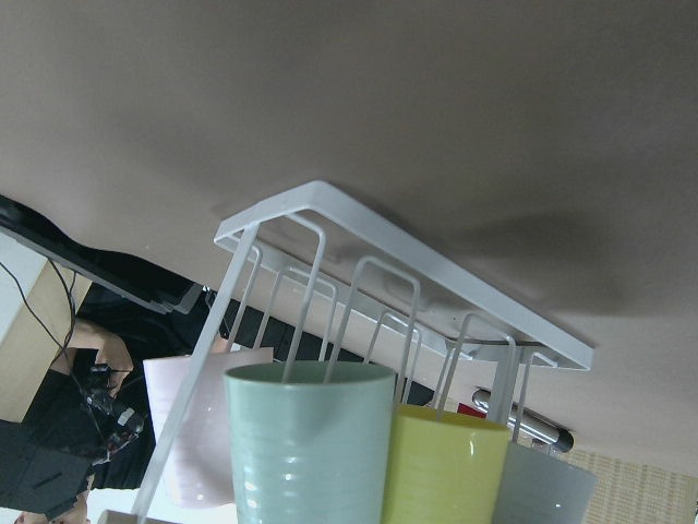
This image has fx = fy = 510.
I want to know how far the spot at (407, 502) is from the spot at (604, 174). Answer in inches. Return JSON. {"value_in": 6.3}
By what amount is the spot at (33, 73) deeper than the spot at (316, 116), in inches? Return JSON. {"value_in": 1.6}
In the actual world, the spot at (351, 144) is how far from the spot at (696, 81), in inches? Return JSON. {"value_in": 4.3}
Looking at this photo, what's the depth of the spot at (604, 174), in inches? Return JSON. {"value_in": 6.3}
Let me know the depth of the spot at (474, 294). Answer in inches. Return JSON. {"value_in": 10.8}
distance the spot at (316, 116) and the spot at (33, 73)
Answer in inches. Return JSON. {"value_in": 5.4}
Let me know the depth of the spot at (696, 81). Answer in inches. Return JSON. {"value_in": 4.6}
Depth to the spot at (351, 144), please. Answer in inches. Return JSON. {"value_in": 7.5}
